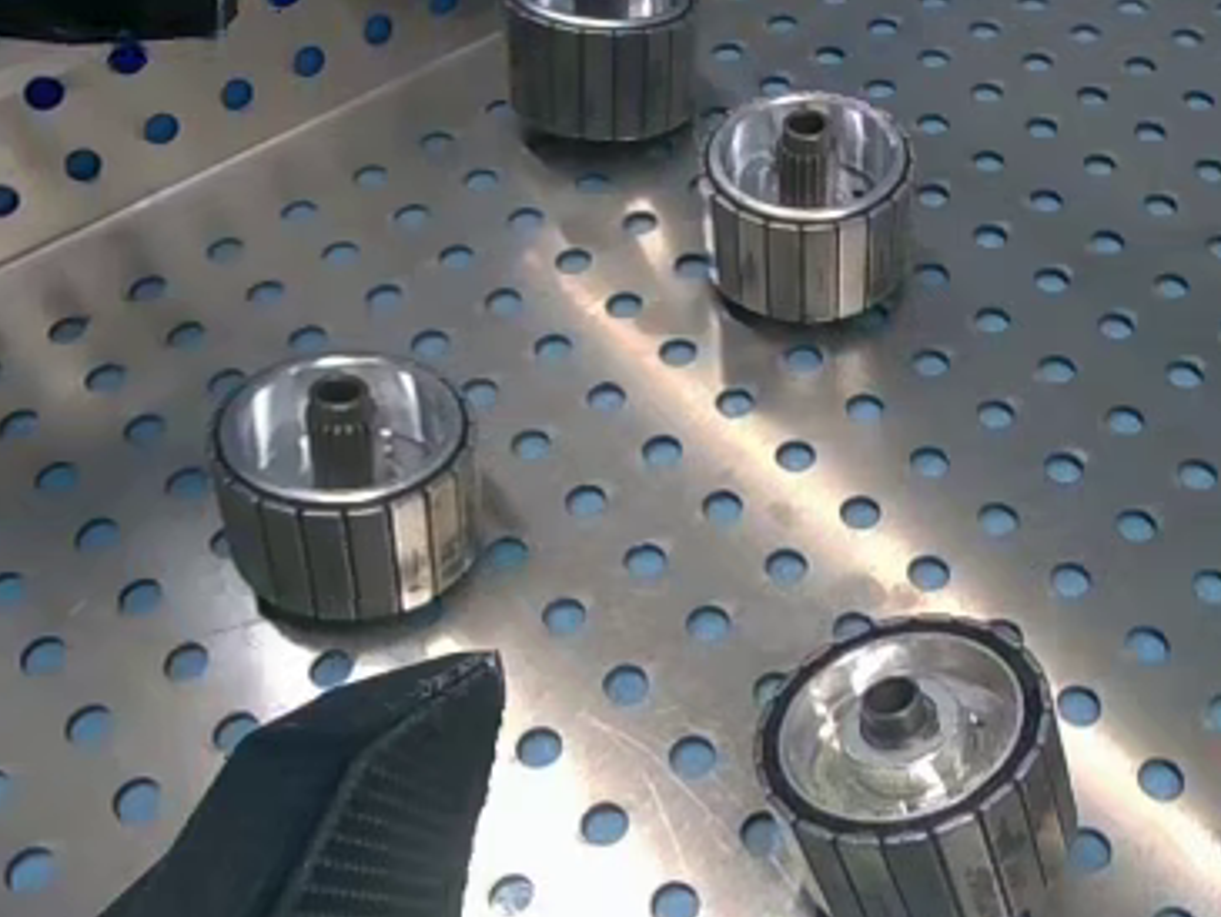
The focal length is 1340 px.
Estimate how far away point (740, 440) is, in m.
0.237
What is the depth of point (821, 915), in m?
0.185
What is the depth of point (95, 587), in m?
0.215
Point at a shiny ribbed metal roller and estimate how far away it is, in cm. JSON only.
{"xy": [908, 744], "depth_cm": 16.6}
